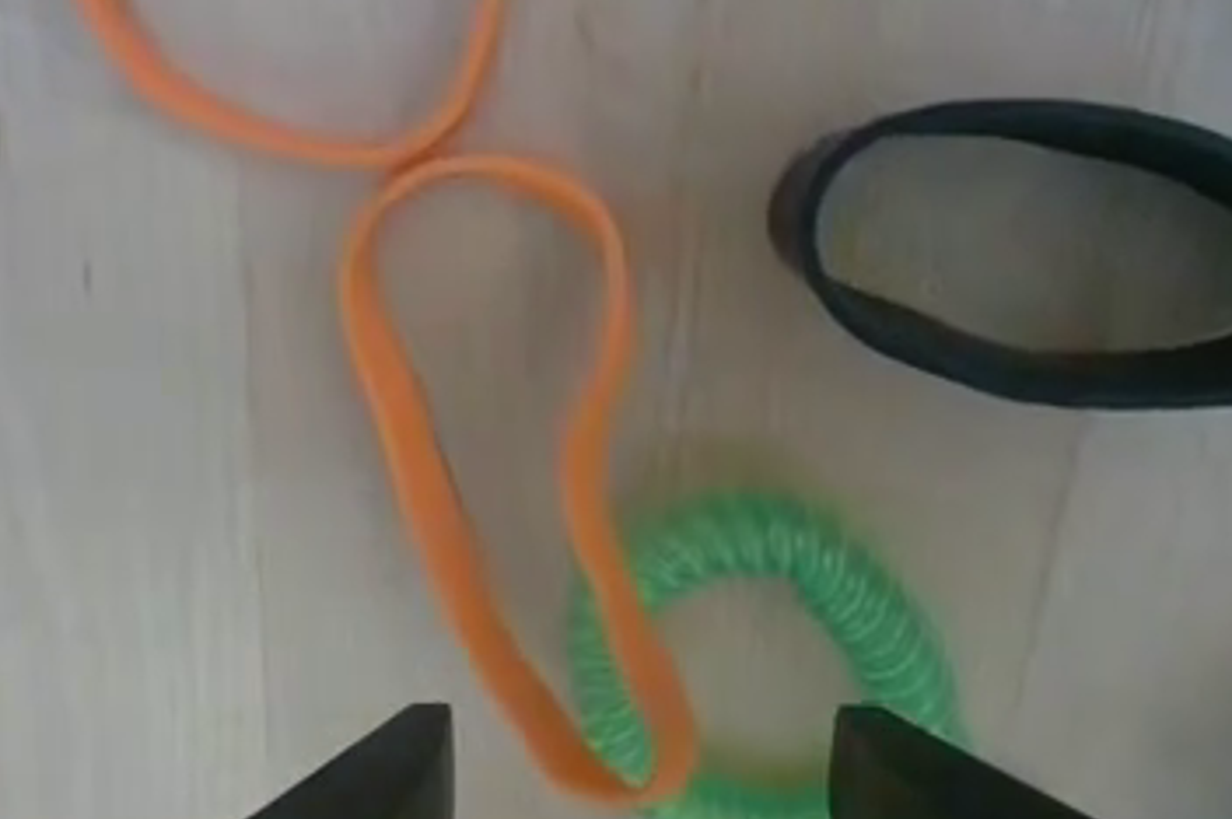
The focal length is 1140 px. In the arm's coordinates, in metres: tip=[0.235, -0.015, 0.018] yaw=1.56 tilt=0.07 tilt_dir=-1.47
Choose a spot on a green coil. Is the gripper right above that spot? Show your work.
Green coil: pixel (740, 817)
Spot straight below the gripper: (636, 648)
Offset right in the picture ≈ 0.013 m
Offset up in the picture ≈ -0.025 m
Picture right, in the arm's axes = (cos(yaw), sin(yaw)) = (cos(1.56), sin(1.56)) = (0.011, 1.000)
Picture up, in the arm's axes = (-sin(yaw), cos(yaw)) = (-1.000, 0.011)
Move = offset right · picture right + offset up · picture up = 0.013 · (0.011, 1.000) + (-0.025) · (-1.000, 0.011) = (0.025, 0.013) m
Target = tip + move = (0.235, -0.015) + (0.025, 0.013) = (0.260, -0.002) m
Distance to move = √(0.025² + 0.013²) = 0.028 m
Lined up (within 0.02 m)? 0.028 ≥ 0.02, so no
